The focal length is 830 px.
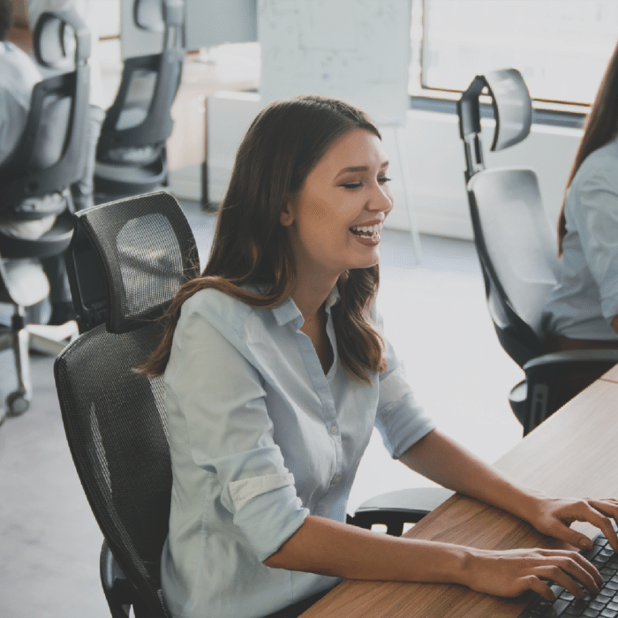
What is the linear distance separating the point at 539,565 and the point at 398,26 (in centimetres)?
358

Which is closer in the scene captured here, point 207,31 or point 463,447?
point 463,447

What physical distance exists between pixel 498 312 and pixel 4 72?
1.87 m

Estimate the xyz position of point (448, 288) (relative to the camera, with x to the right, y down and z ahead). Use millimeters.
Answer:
(655, -98, 3910)

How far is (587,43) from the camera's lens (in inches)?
166

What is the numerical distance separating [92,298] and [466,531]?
0.59m

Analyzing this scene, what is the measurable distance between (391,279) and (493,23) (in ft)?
5.09

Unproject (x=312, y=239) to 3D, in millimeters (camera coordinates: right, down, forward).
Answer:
(4, -93, 1111)

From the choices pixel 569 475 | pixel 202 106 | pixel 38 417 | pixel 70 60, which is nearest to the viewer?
pixel 569 475

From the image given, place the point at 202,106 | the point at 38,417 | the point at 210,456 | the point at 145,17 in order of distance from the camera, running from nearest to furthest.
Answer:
the point at 210,456
the point at 38,417
the point at 145,17
the point at 202,106

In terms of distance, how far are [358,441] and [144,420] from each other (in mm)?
301

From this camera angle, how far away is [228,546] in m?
1.06

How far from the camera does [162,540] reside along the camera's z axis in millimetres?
1137

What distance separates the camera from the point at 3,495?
229 centimetres

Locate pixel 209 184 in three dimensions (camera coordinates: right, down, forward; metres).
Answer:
(-0.61, -0.76, 5.07)

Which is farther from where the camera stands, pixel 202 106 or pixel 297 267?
pixel 202 106

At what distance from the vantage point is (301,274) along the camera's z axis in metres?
1.16

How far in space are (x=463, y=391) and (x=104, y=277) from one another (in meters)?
2.08

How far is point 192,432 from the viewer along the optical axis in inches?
39.7

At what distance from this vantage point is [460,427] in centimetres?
272

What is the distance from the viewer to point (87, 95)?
273cm

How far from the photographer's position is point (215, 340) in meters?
1.01

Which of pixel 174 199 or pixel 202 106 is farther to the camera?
pixel 202 106
